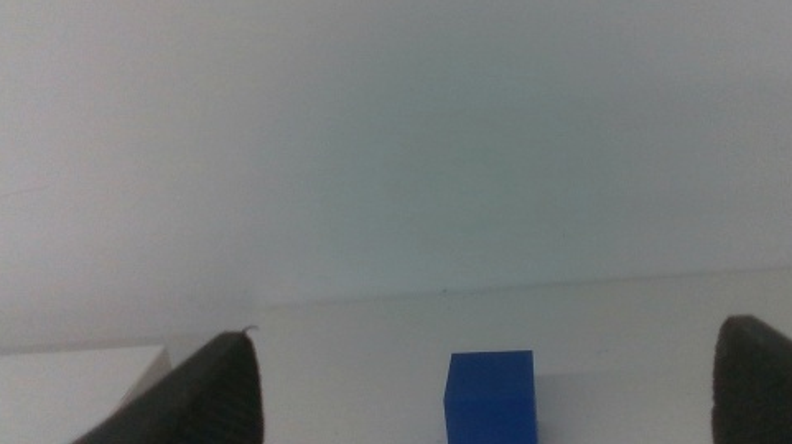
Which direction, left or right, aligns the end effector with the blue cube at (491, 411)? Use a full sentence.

The blue cube at (491, 411) is positioned to the gripper's right.

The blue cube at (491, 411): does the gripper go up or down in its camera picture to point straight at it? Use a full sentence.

To face the blue cube at (491, 411) head-on, the arm should shift in its camera frame down.

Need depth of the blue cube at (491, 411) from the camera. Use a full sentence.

The blue cube at (491, 411) appears at a camera distance of 16.3 in.

